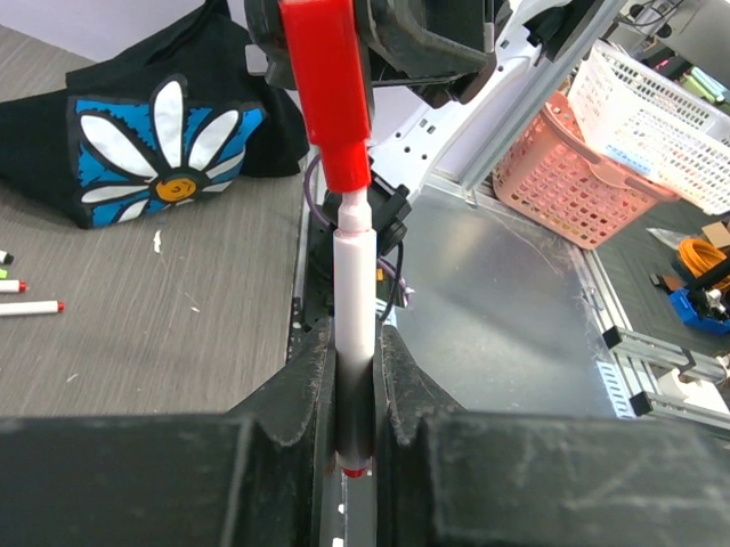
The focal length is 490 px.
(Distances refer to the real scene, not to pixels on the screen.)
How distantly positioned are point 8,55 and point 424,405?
726 mm

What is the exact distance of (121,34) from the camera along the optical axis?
661 mm

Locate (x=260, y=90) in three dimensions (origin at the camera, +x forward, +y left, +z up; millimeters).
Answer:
(501, 106, 186)

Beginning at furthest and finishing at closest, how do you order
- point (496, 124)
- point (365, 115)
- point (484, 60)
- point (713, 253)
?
point (713, 253) → point (496, 124) → point (484, 60) → point (365, 115)

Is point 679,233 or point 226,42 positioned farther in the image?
point 679,233

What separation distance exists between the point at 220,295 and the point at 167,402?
129 millimetres

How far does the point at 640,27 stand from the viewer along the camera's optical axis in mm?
910

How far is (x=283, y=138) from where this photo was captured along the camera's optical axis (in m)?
0.59

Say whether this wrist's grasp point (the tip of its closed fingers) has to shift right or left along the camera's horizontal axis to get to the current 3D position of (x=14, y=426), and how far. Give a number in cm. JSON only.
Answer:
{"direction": "left", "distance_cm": 2.0}

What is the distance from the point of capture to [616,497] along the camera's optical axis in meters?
0.03

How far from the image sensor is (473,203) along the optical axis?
862mm

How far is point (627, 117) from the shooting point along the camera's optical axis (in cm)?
72.5

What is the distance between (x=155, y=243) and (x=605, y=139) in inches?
26.26

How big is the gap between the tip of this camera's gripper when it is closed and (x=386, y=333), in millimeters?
22

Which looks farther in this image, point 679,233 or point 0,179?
point 679,233

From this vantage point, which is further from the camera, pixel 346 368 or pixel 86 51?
pixel 86 51

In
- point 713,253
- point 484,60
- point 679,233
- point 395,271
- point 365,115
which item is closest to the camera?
point 365,115

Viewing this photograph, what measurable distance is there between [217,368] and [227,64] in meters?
0.29

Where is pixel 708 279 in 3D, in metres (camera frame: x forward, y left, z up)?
(3.018, -2.102, -0.039)

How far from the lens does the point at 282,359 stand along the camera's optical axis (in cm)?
48.9

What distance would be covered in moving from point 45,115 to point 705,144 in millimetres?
846

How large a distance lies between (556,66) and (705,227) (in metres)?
3.88

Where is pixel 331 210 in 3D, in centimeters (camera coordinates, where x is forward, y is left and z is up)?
(50.3, 3.4, 6.4)

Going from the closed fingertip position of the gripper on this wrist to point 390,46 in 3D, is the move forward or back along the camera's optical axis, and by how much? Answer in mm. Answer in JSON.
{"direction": "back", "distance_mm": 54}

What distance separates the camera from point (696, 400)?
0.76 meters

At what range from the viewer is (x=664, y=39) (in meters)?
0.94

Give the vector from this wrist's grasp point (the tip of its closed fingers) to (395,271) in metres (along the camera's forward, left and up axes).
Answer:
(0.486, -0.043, 0.021)
